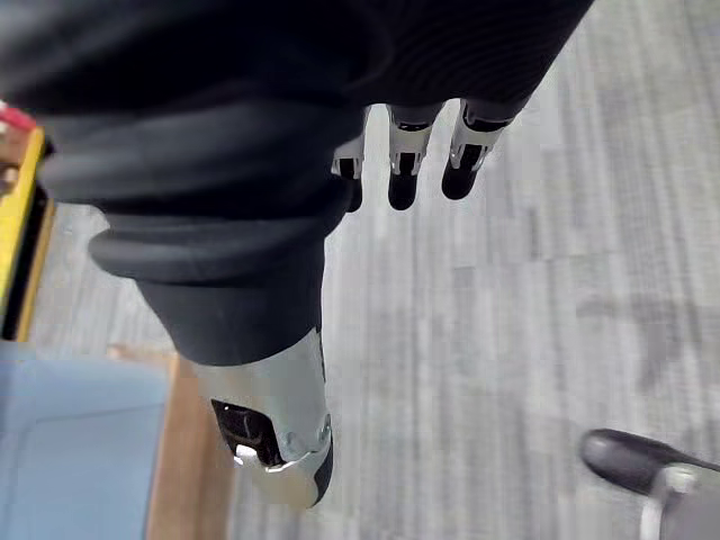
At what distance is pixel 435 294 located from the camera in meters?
0.666

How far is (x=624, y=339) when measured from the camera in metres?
0.488

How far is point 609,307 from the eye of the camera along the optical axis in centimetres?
50.9

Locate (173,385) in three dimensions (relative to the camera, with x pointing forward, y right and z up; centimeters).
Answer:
(75.2, -39.1, -23.0)

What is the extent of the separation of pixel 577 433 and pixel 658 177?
1.328 ft

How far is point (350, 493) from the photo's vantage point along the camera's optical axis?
0.673 meters

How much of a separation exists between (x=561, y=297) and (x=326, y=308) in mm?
480

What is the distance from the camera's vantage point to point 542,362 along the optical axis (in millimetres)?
541

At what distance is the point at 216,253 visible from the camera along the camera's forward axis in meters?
0.054

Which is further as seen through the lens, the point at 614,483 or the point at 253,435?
the point at 614,483

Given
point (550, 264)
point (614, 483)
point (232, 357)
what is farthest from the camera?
point (550, 264)

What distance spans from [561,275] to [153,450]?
33.46 inches

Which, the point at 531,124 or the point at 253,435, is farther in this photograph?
the point at 531,124

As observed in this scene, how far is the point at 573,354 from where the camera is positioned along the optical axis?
0.520 m

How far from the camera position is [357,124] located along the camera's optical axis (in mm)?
61

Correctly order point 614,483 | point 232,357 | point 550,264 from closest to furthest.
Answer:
point 232,357
point 614,483
point 550,264

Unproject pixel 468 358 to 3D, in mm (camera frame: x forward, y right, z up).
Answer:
(606, 210, -137)

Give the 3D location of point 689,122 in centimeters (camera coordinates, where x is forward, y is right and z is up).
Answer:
(50.9, 51.6, 24.2)

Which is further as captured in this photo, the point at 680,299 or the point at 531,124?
the point at 531,124

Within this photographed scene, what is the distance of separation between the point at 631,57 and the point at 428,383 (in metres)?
0.667

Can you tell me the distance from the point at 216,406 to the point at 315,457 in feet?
0.104

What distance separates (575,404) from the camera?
1.652 ft
